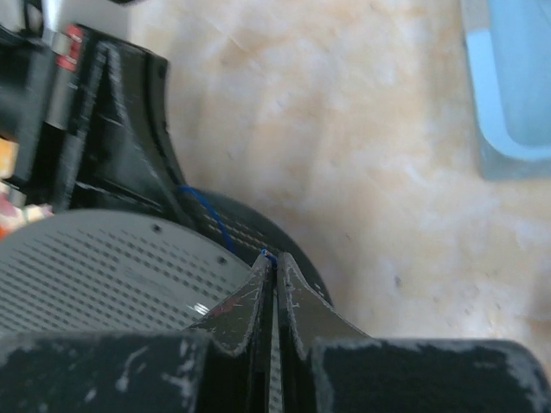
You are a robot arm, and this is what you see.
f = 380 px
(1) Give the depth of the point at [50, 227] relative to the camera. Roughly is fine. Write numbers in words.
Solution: Seventeen centimetres
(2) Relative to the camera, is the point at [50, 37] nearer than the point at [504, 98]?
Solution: Yes
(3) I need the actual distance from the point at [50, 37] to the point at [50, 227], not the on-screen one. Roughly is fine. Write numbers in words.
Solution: Nine centimetres
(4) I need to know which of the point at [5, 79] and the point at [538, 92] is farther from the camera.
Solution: The point at [538, 92]
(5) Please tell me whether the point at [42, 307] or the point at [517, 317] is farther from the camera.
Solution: The point at [517, 317]
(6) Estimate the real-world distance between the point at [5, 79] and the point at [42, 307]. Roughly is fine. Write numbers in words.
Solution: Twelve centimetres
